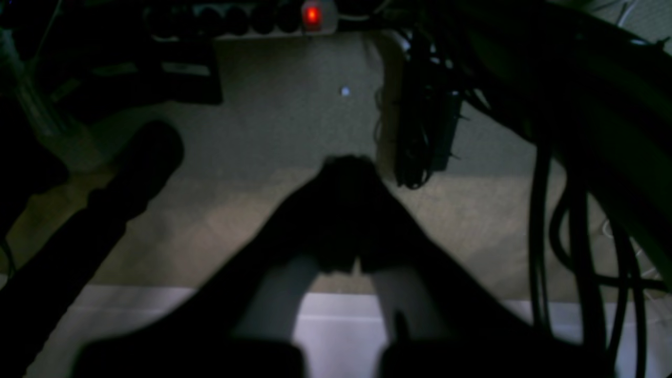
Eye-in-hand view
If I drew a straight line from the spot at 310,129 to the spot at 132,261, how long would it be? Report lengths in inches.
About 34.3in, straight-line.
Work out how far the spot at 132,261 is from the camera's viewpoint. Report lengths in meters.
Approximately 1.021m.
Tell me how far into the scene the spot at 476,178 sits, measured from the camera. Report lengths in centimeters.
Looks like 72.1cm.
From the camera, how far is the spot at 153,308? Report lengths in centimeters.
Somewhere near 105.8cm.
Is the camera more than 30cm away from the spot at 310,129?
yes
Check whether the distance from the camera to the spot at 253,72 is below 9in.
no
